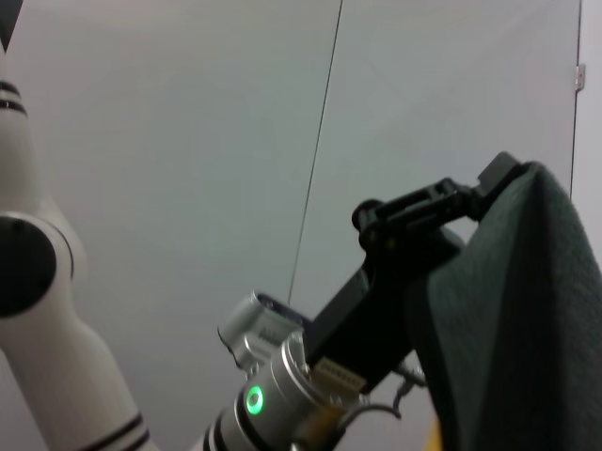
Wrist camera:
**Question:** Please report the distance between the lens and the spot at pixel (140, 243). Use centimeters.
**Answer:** 68.8 centimeters

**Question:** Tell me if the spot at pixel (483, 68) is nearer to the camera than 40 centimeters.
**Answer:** no

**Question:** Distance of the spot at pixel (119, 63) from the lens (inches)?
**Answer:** 28.7 inches

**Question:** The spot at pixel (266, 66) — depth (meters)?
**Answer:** 0.782 meters

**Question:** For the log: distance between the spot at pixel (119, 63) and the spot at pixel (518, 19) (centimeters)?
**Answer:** 61.9 centimeters

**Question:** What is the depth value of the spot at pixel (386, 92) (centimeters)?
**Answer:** 82.6 centimeters

